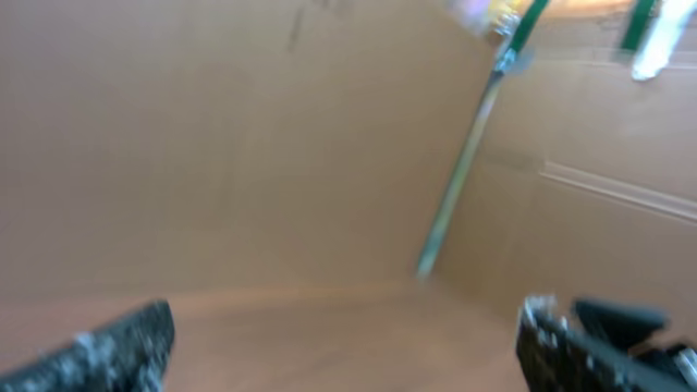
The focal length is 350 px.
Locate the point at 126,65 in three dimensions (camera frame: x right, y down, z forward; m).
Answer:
(-0.336, -0.197, 0.528)

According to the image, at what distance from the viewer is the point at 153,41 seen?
0.537m

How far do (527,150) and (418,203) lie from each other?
339 mm

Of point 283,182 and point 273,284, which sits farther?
point 273,284

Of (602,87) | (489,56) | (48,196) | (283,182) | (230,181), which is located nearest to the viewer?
(48,196)

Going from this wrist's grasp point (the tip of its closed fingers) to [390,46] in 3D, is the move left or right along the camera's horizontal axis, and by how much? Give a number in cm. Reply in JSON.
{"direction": "right", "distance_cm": 9.3}

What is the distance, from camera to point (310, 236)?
2.793 feet

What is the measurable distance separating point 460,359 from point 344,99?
1.988 ft

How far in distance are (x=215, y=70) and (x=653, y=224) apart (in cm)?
96.6

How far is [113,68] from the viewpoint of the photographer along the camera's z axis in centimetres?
52.0

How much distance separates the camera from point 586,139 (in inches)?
35.03

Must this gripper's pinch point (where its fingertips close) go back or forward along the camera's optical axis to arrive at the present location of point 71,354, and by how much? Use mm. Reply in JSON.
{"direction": "back", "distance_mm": 32}

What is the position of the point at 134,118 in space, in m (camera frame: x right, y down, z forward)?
(-0.341, -0.125, 0.556)

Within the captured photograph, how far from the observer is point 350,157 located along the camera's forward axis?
2.754ft

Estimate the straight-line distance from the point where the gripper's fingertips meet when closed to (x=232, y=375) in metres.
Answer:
0.510

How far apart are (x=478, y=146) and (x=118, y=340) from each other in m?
1.152

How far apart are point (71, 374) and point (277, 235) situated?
2.431 ft

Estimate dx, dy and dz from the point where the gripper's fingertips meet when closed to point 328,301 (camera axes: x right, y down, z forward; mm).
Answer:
(-48, 207, 720)

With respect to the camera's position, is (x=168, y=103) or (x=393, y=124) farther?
(x=393, y=124)

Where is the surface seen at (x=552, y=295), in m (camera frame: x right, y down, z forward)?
(0.534, 0.260, 0.924)

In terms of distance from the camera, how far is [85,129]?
0.523m

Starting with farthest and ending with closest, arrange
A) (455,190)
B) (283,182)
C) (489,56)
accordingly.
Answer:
(455,190)
(489,56)
(283,182)

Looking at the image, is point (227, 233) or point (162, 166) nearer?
point (162, 166)

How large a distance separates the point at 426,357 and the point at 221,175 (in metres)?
0.538

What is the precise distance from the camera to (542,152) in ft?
3.175

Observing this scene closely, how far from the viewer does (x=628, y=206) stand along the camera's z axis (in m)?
0.815

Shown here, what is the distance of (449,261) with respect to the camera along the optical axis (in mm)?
1170
